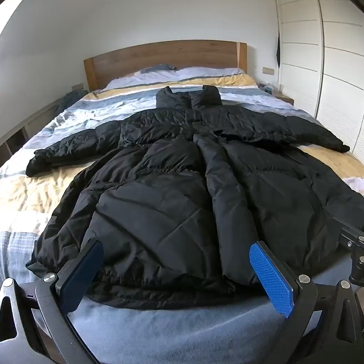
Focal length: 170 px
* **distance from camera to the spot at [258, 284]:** 135 mm
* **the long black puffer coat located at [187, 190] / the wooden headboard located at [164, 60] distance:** 1904 mm
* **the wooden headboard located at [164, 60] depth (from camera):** 1548 mm
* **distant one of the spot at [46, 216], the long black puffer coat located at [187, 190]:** The spot at [46, 216]
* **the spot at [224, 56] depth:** 1519 mm
